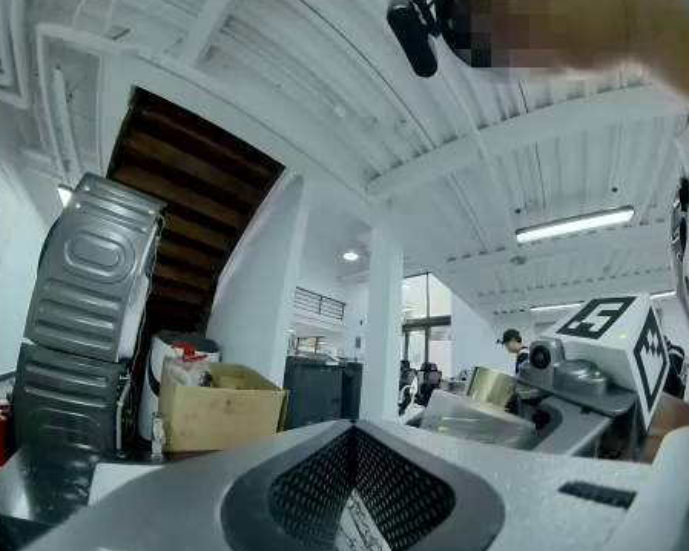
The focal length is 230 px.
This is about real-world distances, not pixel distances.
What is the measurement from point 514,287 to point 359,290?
3.224 metres

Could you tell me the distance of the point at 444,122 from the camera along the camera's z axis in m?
1.494

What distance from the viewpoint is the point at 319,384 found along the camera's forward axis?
1619 mm

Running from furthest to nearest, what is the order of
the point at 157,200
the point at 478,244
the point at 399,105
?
the point at 478,244, the point at 399,105, the point at 157,200

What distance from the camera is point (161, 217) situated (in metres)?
1.109

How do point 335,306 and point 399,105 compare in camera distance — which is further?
point 335,306

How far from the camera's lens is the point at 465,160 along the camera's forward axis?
153.1 centimetres

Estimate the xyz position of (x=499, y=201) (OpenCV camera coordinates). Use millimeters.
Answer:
(1322, -680, 1761)

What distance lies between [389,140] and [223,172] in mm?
1343

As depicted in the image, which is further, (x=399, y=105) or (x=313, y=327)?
(x=313, y=327)

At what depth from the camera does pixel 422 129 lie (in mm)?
1579

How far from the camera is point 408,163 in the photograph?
1.854 metres

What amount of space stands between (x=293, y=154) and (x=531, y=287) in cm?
497.4

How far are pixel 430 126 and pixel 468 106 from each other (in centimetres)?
31.0

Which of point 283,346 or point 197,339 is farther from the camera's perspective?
point 197,339

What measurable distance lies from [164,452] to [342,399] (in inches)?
55.28

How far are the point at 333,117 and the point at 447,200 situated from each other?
1365 mm

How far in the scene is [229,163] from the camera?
1716mm

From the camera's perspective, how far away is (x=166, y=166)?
1496mm

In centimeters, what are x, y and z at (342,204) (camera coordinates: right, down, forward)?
(-1.7, -64.0, 208.4)

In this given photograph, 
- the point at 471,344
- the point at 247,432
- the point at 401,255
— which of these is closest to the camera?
the point at 247,432

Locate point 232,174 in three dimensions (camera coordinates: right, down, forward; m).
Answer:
(-0.939, -0.871, 1.832)

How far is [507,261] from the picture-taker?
2.871 meters
